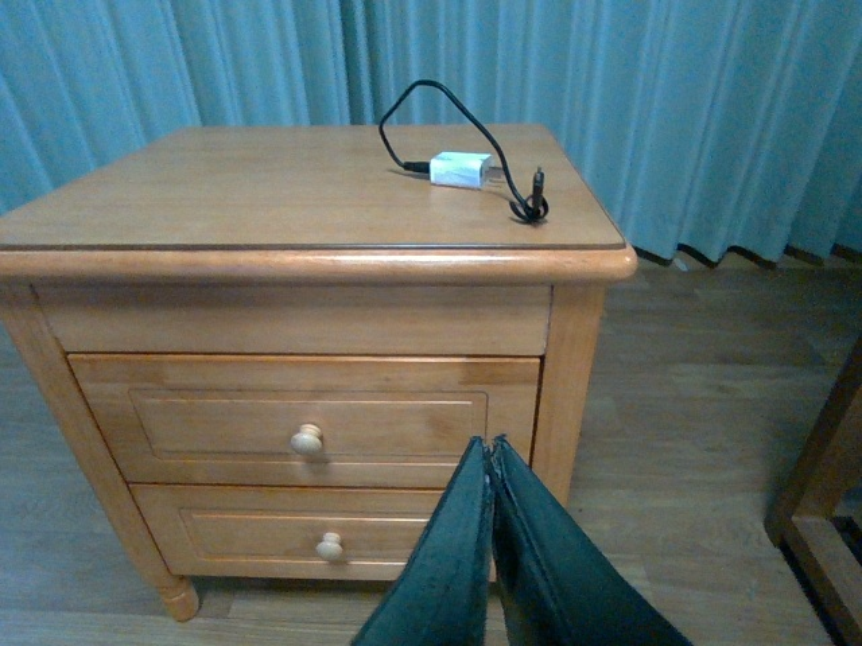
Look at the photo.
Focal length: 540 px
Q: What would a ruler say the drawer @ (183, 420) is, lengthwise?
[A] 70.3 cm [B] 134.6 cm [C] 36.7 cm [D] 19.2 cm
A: C
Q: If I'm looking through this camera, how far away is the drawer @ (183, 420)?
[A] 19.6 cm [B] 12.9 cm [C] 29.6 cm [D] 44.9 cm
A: D
